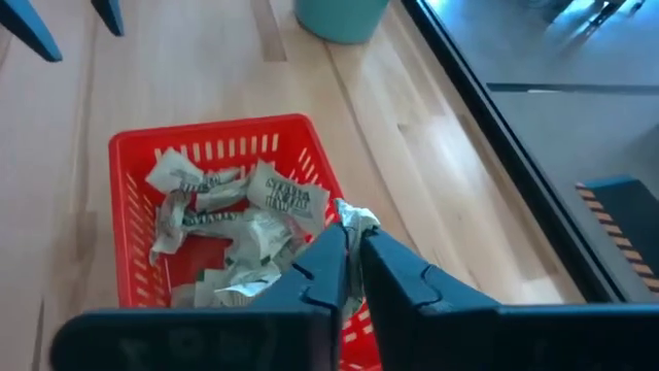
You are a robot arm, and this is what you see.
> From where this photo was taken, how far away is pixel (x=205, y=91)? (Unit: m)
0.282 m
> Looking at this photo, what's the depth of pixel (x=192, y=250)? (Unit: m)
0.205 m
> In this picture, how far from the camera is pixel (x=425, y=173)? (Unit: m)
0.294 m
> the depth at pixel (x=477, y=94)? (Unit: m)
0.347 m
